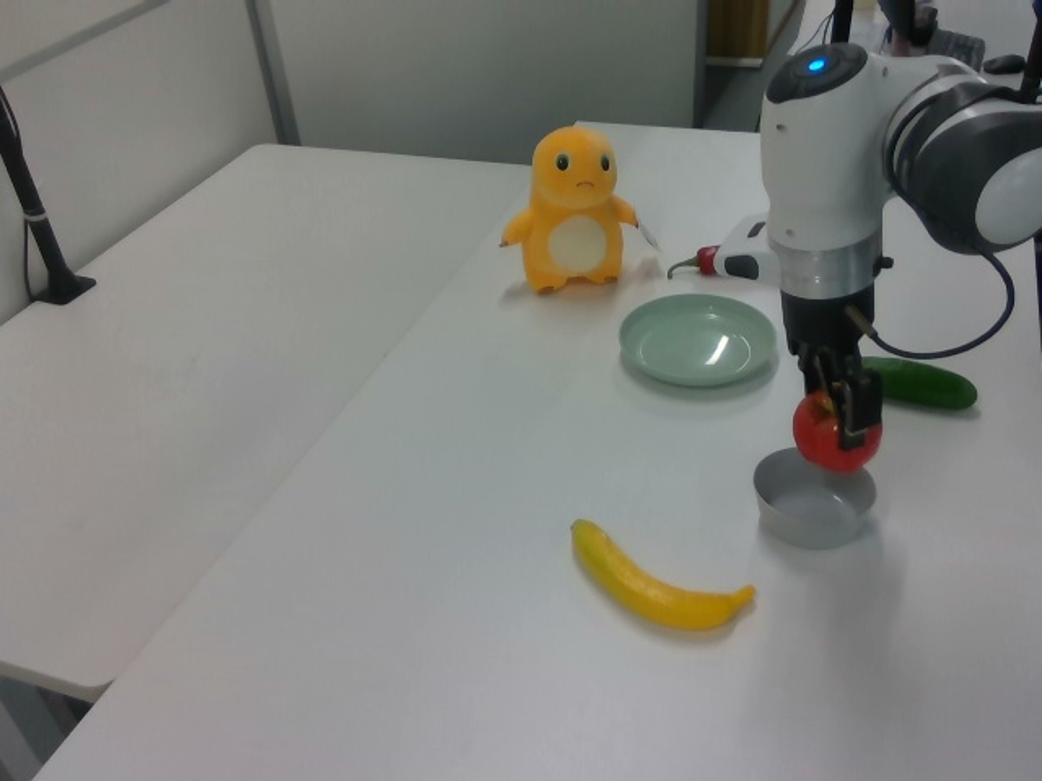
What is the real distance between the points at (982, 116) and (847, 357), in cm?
23.6
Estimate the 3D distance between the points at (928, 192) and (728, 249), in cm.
18.5
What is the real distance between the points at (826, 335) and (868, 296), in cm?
4.5
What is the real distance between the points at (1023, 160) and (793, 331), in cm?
24.2
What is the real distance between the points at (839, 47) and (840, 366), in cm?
26.1
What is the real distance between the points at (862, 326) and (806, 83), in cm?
22.0
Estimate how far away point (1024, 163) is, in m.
0.640
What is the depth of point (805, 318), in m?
0.819
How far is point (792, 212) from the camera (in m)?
0.753
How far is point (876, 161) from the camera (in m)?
0.728
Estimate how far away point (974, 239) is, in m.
0.675
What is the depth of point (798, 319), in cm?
82.6
